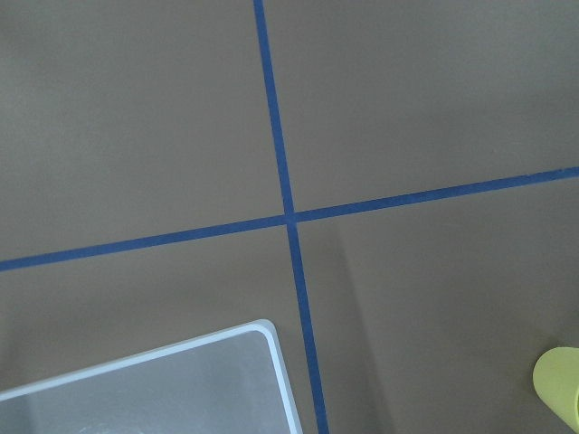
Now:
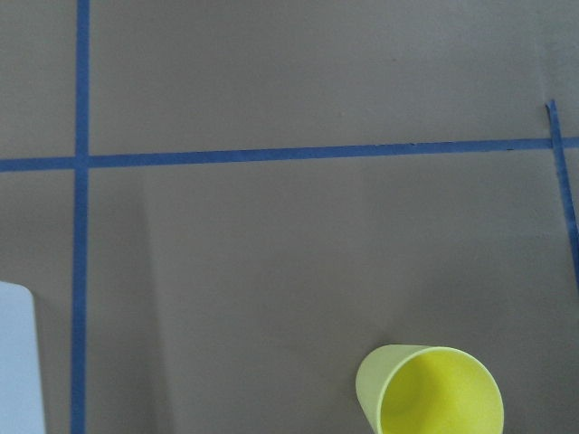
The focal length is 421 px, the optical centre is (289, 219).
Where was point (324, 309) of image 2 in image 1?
[500, 325]
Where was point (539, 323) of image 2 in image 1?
out of view
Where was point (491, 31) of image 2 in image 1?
out of view
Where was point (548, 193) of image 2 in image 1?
out of view
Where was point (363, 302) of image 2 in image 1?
[530, 316]
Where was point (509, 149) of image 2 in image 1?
out of view
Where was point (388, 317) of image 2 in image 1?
[552, 326]
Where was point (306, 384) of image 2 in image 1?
[494, 382]
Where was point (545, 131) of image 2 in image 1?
out of view
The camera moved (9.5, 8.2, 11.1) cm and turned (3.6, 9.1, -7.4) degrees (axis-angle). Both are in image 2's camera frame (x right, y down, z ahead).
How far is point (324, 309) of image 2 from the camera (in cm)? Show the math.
Same point in image 1: (500, 325)
Lens distortion: small
Corrected for the turn = (500, 325) rotated by (-3.6, -9.1, 7.4) degrees = (409, 367)
Parallax in x = 409 - 324 = 85 px
Pixels from centre = 409 - 289 = 120 px
Depth = (focal length * move right - pixels from centre * move ahead) / parallax = (421 * 9.5 - 120 * 11.1) / 85 = (3999.5 - 1332) / 85 = 2667.5 / 85 = 31.4 cm
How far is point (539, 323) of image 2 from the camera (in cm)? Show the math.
Same point in image 1: out of view, so can't triangulate
Estimated depth ≈ 33.5 cm
